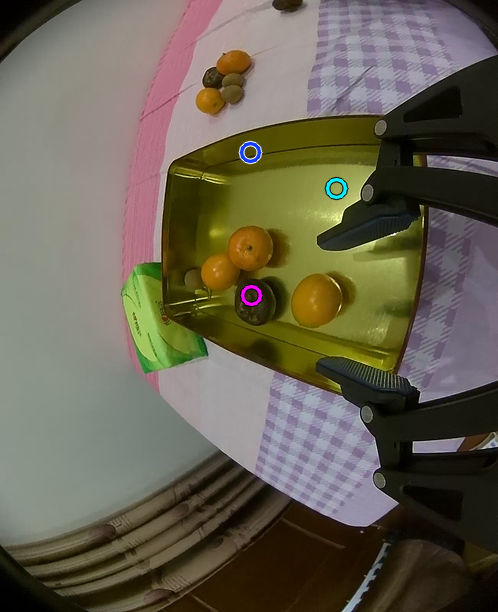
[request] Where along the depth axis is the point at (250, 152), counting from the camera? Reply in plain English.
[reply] Around 7.4 inches.
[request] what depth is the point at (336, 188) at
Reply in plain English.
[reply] The camera is 6.4 inches from the point at (336, 188).
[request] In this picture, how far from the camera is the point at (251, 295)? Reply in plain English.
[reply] The point at (251, 295) sits about 8.0 inches away.
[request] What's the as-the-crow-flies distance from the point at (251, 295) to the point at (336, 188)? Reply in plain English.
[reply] I'd say 4.5 inches.
